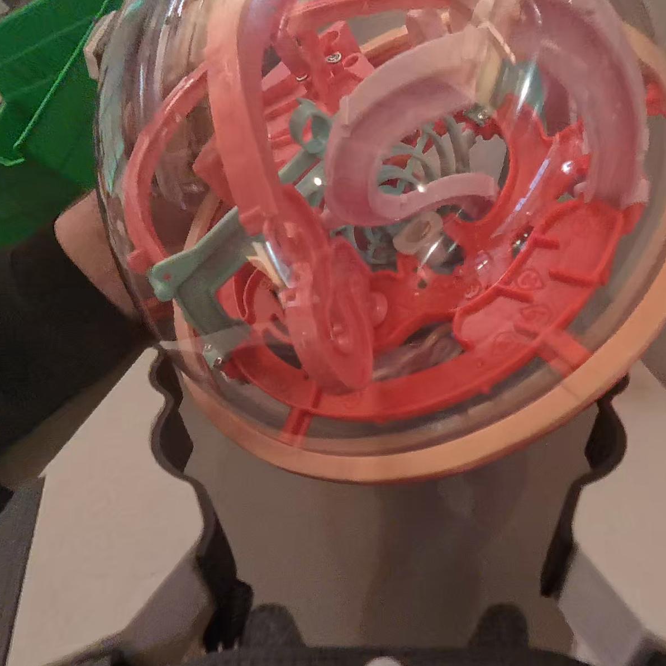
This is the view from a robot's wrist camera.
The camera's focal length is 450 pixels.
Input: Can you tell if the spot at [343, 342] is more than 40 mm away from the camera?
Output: Yes
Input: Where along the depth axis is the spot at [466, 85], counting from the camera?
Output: I'd say 9.6 cm.
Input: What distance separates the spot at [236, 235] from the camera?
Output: Looks like 10.6 cm.
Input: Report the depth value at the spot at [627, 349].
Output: Estimated at 9.0 cm.
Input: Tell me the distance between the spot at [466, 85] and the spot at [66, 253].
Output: ~27.4 cm
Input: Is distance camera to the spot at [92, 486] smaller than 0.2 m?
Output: Yes
